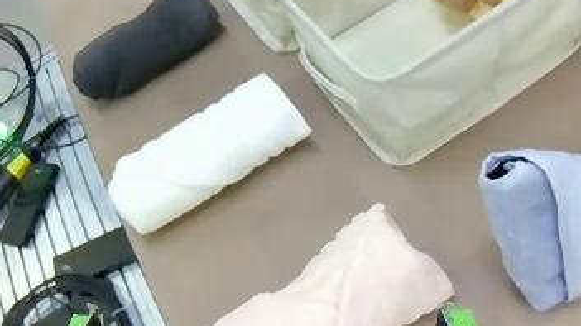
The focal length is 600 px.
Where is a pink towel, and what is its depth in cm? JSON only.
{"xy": [366, 287], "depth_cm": 47.4}
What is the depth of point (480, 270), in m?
0.530
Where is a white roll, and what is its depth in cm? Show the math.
Pixel: (207, 151)
Edge pixels: (116, 208), (290, 102)
Size in the image = √((290 - 116)² + (208 - 102)²) = 204 px
Actual size ≈ 21.6 cm
Distance = focal length × actual size / size in the image = 600 × 21.6 / 204 = 63.5 cm
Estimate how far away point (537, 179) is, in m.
0.376
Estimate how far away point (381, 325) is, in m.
0.481
